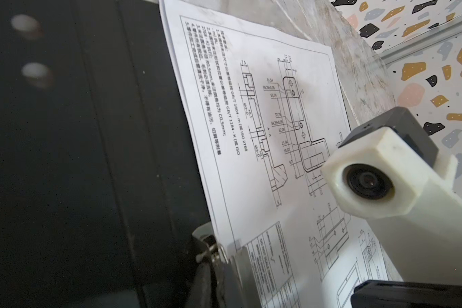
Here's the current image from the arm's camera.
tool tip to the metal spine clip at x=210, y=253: 11 millimetres
